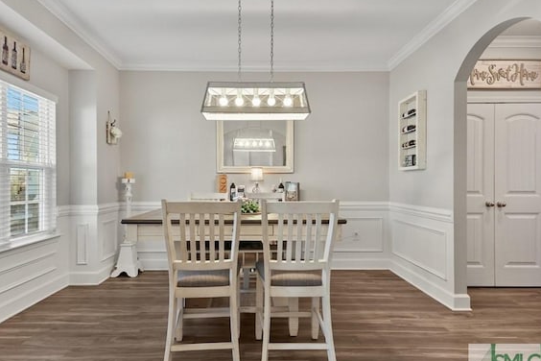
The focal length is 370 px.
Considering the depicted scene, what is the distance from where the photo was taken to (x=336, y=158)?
4972 mm

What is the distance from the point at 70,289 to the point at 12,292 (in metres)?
0.81

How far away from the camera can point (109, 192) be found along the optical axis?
4489 millimetres

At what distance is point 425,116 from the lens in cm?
392

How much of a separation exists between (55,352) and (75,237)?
1870mm

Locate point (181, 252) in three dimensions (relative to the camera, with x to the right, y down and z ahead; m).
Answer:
(-0.52, 0.42, 2.16)

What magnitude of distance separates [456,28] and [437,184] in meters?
1.42

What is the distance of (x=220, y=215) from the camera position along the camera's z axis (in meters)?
2.09

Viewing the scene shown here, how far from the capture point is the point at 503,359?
2.50 m

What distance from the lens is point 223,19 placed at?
138 inches

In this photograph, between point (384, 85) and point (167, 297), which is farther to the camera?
point (384, 85)

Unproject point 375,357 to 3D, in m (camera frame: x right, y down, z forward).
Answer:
(0.67, 1.14, 2.43)

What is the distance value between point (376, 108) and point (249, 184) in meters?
1.94

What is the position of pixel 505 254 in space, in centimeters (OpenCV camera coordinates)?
(249, 79, 405)

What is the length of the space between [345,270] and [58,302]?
3290mm

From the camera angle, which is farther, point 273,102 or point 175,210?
point 273,102

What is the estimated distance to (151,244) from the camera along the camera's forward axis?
483cm

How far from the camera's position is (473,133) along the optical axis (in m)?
4.03

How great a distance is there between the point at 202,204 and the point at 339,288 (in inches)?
96.9

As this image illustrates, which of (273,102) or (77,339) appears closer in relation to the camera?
(77,339)

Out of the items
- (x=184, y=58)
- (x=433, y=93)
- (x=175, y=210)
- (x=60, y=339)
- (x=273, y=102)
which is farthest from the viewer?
(x=184, y=58)

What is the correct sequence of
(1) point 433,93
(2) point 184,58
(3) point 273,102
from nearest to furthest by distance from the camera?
(3) point 273,102 → (1) point 433,93 → (2) point 184,58

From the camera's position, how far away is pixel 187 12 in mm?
3361
